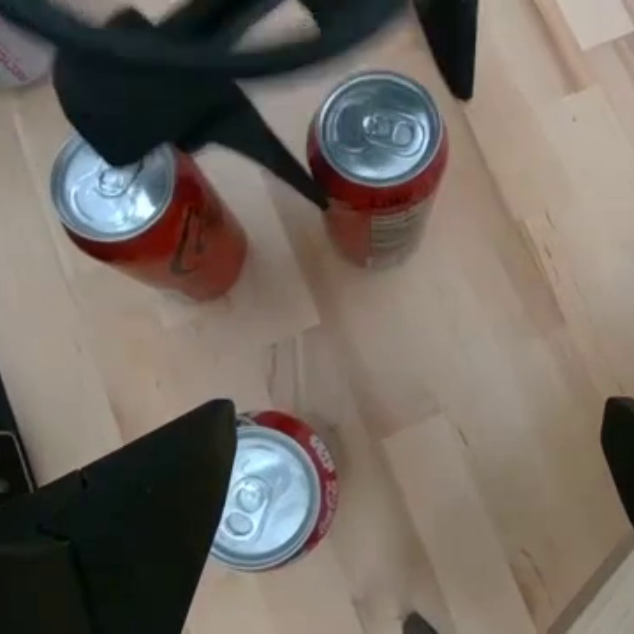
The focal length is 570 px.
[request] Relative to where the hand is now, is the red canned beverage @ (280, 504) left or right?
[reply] Left.
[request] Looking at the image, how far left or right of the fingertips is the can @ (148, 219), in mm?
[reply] Left 104 millimetres.
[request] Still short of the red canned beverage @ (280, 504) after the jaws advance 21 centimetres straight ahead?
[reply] No.
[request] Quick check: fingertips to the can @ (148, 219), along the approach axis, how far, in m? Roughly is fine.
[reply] ~0.14 metres.
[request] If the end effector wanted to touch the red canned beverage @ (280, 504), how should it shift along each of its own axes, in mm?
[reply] Left 46 millimetres, down 88 millimetres, forward 85 millimetres.
